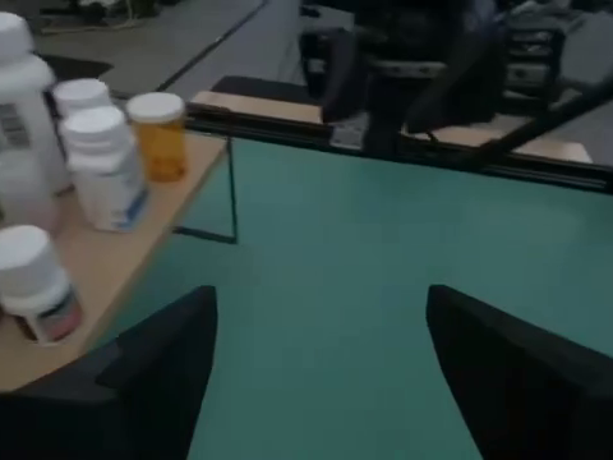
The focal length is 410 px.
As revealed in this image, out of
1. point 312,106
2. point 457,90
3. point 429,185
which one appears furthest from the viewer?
point 312,106

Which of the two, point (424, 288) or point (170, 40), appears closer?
point (424, 288)

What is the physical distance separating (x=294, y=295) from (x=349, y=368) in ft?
0.336

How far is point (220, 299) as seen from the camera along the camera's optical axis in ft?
1.473

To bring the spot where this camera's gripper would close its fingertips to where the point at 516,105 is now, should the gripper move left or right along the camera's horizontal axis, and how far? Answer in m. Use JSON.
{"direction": "right", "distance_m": 0.133}

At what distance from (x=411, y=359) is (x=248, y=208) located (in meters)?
0.289

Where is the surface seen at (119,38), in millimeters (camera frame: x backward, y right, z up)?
(-3388, -1572, 1602)

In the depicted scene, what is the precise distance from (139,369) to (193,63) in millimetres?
3306

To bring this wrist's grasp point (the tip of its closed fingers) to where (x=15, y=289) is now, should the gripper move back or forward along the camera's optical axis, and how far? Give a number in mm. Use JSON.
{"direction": "forward", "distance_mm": 92}

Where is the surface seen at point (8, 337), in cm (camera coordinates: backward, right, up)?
(-23.3, -17.6, -6.4)

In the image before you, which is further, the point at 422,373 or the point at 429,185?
the point at 429,185

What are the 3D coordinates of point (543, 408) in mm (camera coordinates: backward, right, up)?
(-67, 38, -28)

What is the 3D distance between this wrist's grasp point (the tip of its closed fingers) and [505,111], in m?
0.231

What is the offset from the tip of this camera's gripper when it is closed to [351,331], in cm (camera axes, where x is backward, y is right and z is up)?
(-32.1, 4.2, -8.5)

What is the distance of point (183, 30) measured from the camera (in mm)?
3609

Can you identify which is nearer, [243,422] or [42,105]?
[42,105]

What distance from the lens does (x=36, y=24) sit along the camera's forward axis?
3416mm

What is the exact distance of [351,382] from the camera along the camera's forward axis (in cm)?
38.7

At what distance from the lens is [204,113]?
751 millimetres

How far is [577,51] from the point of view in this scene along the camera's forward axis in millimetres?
982

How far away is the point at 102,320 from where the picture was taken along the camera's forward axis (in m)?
0.253

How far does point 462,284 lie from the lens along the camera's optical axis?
491 millimetres

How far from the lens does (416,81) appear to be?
1.002 feet

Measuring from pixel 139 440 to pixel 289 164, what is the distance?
2.005 feet

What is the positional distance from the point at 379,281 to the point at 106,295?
1.014ft

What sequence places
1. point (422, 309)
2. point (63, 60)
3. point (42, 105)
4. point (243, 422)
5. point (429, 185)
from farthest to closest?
1. point (63, 60)
2. point (429, 185)
3. point (422, 309)
4. point (243, 422)
5. point (42, 105)

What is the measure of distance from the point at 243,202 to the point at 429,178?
11.50 inches
